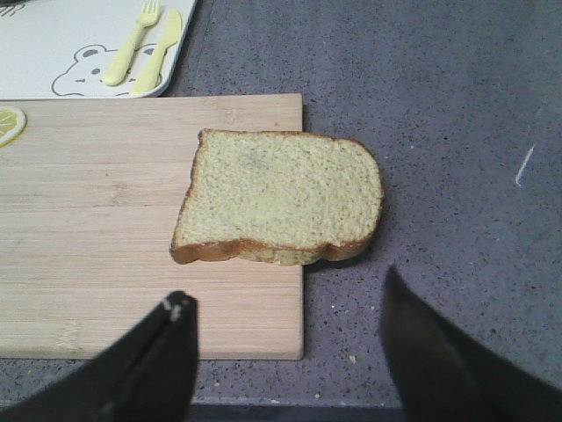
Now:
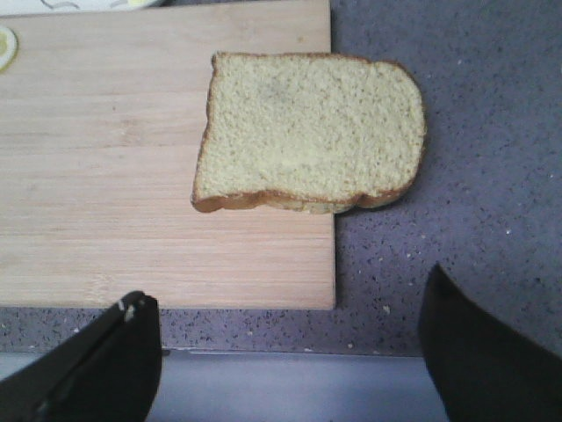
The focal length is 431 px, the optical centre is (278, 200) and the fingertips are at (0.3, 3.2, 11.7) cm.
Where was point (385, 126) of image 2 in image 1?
[347, 189]
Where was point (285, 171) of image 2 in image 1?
[258, 224]
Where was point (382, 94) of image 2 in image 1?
[345, 164]
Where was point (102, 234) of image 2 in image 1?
[80, 283]
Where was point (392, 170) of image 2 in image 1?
[353, 225]
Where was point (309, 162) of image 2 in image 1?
[280, 216]
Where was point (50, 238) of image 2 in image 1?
[28, 287]
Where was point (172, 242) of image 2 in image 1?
[148, 290]
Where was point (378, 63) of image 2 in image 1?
[341, 141]
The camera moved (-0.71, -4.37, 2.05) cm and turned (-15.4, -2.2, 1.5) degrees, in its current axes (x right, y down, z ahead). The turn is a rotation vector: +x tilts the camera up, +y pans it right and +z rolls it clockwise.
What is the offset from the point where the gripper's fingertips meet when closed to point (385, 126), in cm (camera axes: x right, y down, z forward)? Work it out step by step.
Same point in image 1: (347, 189)
Lens distortion: small
Corrected for the turn = (347, 189) rotated by (15.4, 2.2, -1.5) degrees = (366, 67)
Shift in y = 67 − 126 = -59 px
Pixels from centre = 67 − 200 = -133 px
Depth = (focal length × move down − pixels from centre × move ahead) / shift = (431 × (-4.37) − (-133) × 2.05) / (-59) = (-1883.47 − (-272.65)) / (-59) = -1610.82 / (-59) = 27.3 cm
Right of the camera = (x − centre x) × depth / focal length = (385 − 278) × 27.3 / 431 = 6.8 cm
Down from the camera = (y − centre y) × depth / focal length = (126 − 200) × 27.3 / 431 = -4.7 cm
From the fingertips = (right, down, depth) − fingertips = (6.8, -4.7, 27.3) − (0.3, 3.2, 11.7) = (6.5, -7.9, 15.6) cm
Would the fingertips close on that exact spot? no
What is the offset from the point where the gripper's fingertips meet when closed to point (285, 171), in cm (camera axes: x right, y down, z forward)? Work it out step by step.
Same point in image 1: (258, 224)
Lens distortion: small
Corrected for the turn = (258, 224) rotated by (15.4, 2.2, -1.5) degrees = (274, 107)
Shift in y = 107 − 171 = -64 px
Pixels from centre = 107 − 200 = -93 px
Depth = (focal length × move down − pixels from centre × move ahead) / shift = (431 × (-4.37) − (-93) × 2.05) / (-64) = (-1883.47 − (-190.65)) / (-64) = -1692.82 / (-64) = 26.5 cm
Right of the camera = (x − centre x) × depth / focal length = (285 − 278) × 26.5 / 431 = 0.4 cm
Down from the camera = (y − centre y) × depth / focal length = (171 − 200) × 26.5 / 431 = -1.8 cm
From the fingertips = (right, down, depth) − fingertips = (0.4, -1.8, 26.5) − (0.3, 3.2, 11.7) = (0.1, -5.0, 14.8) cm
Would the fingertips close on that exact spot? no
